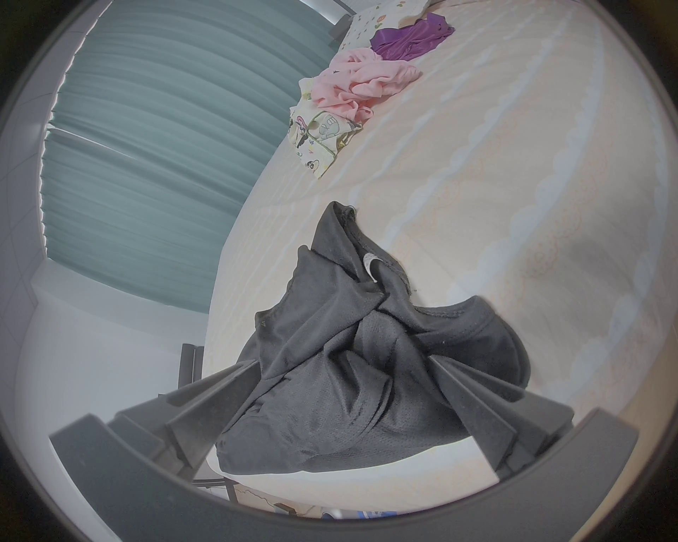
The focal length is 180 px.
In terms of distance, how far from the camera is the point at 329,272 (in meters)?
0.163

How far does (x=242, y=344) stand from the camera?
1.105 feet

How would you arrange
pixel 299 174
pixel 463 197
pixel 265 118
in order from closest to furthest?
pixel 463 197 → pixel 299 174 → pixel 265 118

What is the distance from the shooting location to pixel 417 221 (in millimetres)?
133

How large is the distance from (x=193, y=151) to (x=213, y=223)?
2.226 ft

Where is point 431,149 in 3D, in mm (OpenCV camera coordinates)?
(87, -114, 140)

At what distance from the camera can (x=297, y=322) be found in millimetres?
180

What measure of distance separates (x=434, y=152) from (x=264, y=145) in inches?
62.26

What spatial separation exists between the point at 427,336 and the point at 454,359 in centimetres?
2.0

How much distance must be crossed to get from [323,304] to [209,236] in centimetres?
194.5

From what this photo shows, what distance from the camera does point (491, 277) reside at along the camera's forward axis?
8.5 centimetres

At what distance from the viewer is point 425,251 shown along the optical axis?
122mm

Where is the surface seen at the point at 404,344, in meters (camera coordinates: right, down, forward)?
(0.036, 0.040, 0.093)

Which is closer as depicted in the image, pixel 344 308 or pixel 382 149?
pixel 344 308

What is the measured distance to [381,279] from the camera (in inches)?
5.13

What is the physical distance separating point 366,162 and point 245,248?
0.507 metres

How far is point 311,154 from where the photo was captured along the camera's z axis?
309mm

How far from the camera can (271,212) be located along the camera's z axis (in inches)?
18.14

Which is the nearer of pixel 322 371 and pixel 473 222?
pixel 473 222

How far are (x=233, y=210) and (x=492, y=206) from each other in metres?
1.844

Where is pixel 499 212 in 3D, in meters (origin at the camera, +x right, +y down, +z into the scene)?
(0.100, -0.037, 0.088)

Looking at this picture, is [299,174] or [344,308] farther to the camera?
[299,174]

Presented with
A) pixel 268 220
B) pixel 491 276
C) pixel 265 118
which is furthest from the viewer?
pixel 265 118
